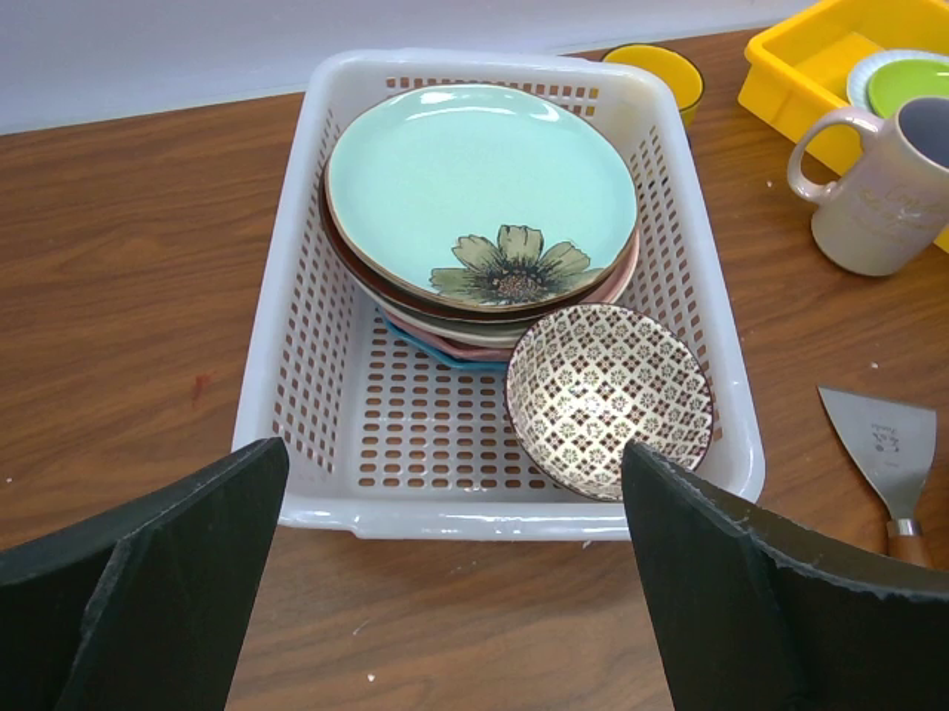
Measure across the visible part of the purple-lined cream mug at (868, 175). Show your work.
Real size ~ 12.8 cm
Edges: (868, 113), (868, 274)
Size in pixels = 274 - 113 = 161 px
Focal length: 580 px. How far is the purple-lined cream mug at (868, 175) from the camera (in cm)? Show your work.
Depth = focal length * real size / size in pixels = 580 * 12.8 / 161 = 46.1 cm
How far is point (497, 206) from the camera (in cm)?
37.5
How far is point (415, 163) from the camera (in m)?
0.38
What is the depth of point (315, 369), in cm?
35.0
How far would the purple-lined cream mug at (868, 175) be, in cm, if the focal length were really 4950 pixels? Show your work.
Depth = focal length * real size / size in pixels = 4950 * 12.8 / 161 = 393.5 cm
